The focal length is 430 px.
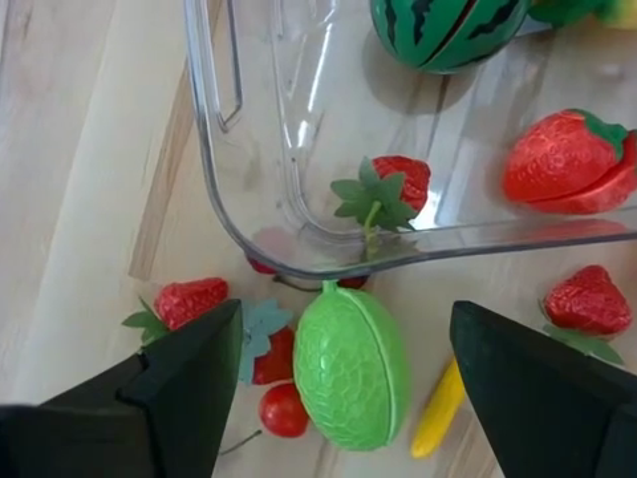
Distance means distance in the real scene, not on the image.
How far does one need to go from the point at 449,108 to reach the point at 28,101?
0.718 feet

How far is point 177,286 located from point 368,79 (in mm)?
138

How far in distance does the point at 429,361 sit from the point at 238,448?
106mm

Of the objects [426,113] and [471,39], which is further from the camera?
[426,113]

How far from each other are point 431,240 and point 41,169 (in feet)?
0.67

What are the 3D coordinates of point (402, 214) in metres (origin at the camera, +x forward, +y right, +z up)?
(0.183, 0.036, 0.010)

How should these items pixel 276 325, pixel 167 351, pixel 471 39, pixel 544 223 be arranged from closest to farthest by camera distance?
pixel 167 351 < pixel 471 39 < pixel 276 325 < pixel 544 223

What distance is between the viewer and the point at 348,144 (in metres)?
0.22

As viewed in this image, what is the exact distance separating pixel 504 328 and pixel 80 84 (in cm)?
23.4

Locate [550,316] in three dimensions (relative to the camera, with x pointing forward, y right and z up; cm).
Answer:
(20.1, 10.8, -3.6)

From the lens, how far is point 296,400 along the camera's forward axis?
0.637 feet

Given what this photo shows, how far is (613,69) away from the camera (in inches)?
8.32

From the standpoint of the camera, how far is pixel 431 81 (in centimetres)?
21.5

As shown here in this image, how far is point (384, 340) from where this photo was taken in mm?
175

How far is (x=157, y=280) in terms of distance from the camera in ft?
0.72

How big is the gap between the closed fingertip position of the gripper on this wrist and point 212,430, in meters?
0.04

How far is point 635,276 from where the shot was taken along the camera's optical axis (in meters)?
0.21

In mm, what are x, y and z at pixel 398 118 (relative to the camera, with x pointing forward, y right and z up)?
(215, 40, 60)

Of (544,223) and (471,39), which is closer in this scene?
(471,39)

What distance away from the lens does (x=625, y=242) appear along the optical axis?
0.21 metres

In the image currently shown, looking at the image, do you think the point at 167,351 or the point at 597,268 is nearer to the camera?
the point at 167,351

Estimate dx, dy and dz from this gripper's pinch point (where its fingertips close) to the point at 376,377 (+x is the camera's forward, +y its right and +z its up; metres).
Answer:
(0.062, 0.015, -0.035)

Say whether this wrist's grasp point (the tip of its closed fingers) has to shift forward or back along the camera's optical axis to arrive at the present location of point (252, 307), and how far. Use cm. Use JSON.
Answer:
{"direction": "forward", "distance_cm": 8.8}

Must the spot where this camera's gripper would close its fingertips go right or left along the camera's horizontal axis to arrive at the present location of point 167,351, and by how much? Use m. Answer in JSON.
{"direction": "left", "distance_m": 0.034}

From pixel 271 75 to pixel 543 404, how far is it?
7.63 inches

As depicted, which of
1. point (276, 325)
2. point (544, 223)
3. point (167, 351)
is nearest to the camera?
point (167, 351)

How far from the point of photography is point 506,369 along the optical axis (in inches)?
3.24
